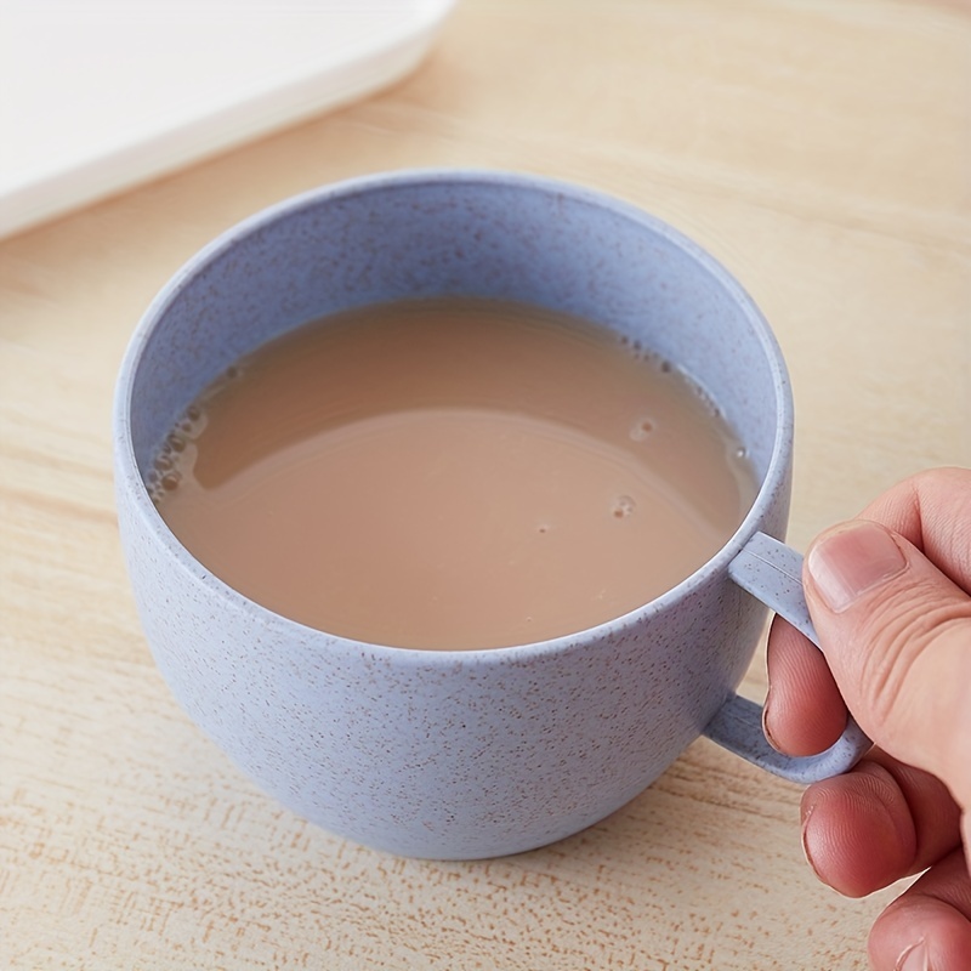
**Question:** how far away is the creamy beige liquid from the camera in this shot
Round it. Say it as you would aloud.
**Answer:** thirty-seven centimetres

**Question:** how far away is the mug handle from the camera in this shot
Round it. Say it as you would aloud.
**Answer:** thirty-four centimetres

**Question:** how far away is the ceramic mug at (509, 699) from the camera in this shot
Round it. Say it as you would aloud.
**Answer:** thirty centimetres

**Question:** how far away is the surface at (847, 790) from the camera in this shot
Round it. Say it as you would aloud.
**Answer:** thirty-five centimetres

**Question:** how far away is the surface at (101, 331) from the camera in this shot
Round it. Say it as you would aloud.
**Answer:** forty-three centimetres

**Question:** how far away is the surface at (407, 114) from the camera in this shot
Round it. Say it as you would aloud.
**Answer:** forty-nine centimetres

